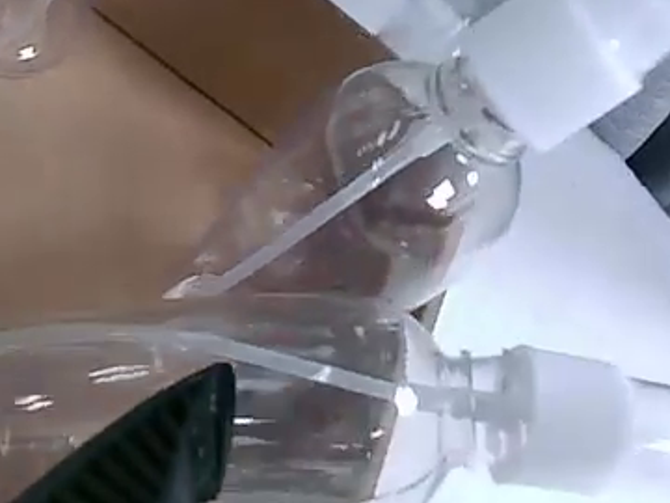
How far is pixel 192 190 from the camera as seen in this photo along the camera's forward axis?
0.26 m

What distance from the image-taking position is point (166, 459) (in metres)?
0.11

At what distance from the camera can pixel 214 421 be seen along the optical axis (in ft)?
0.40

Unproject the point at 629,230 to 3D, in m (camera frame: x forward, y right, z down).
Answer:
(0.361, 0.124, -0.009)

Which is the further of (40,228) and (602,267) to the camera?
(602,267)

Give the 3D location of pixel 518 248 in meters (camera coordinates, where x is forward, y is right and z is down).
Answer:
(0.320, 0.069, -0.001)

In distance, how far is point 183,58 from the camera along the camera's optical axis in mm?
268

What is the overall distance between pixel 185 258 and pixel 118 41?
0.07m

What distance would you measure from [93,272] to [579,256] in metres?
0.20

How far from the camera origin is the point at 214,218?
0.25m

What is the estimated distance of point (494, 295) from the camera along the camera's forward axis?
11.79 inches

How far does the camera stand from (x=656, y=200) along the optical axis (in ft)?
1.26

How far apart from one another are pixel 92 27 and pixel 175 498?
19.6 cm

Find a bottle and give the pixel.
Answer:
(107, 377)

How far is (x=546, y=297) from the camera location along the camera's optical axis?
0.31 metres

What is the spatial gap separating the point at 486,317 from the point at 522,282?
28 mm
